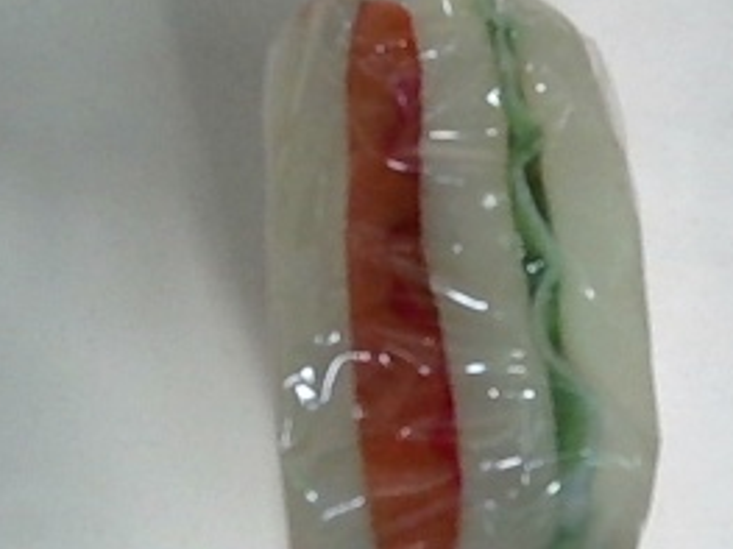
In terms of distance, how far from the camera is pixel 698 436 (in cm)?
24.3

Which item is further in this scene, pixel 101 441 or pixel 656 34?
pixel 101 441

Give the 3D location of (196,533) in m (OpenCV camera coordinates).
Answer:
(-0.038, 0.060, 0.261)

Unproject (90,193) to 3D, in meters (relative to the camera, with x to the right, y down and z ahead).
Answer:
(-0.058, -0.018, 0.246)

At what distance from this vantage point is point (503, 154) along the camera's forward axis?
147 millimetres

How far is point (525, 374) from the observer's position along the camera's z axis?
13.3cm

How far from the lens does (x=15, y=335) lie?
0.836 feet

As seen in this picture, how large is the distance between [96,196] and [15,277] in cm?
2.6

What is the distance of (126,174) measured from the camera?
244 millimetres

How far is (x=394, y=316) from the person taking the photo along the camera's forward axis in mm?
139

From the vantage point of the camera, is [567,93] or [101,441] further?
[101,441]

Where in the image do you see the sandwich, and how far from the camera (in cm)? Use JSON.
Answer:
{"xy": [455, 380], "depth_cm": 13.4}

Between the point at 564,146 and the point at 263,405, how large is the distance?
0.124m

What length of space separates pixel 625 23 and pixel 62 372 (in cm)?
14.7

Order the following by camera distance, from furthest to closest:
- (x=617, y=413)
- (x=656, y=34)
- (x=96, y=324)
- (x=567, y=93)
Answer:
(x=96, y=324) → (x=656, y=34) → (x=567, y=93) → (x=617, y=413)

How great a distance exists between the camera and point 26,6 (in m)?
0.239

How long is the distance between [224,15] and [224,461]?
0.100m

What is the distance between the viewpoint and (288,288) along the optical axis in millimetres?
145
